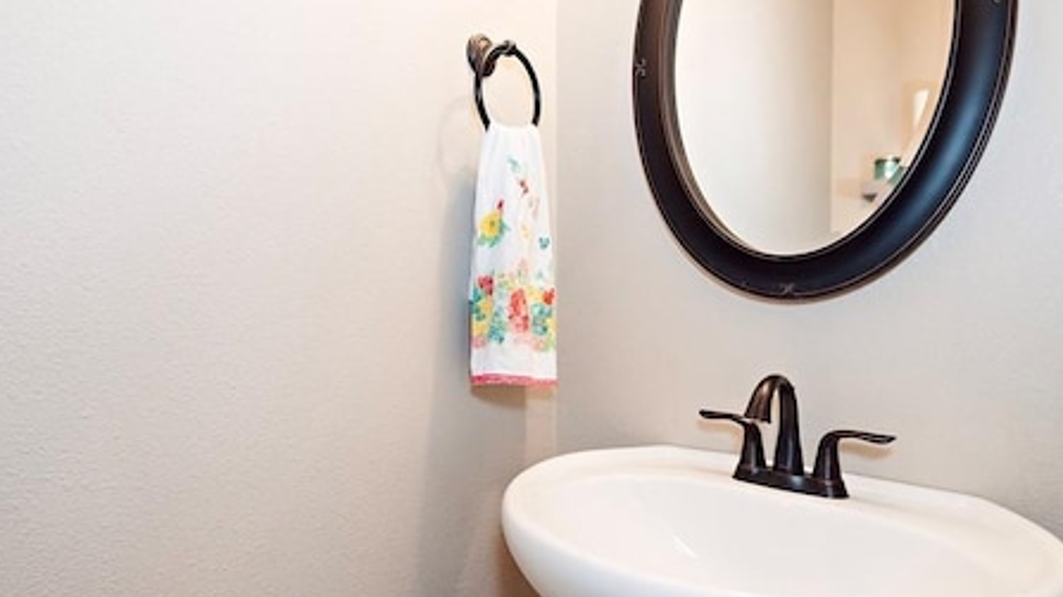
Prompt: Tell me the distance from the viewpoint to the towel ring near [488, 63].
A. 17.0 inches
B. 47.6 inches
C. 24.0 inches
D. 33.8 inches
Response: B

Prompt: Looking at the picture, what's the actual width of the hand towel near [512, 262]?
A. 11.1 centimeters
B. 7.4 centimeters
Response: A

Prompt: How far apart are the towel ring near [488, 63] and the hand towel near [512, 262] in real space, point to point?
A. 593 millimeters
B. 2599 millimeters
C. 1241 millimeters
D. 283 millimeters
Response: D

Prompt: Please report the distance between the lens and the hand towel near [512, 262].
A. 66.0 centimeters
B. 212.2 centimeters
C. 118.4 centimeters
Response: C

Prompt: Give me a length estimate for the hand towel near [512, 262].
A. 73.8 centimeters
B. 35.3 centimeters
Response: B

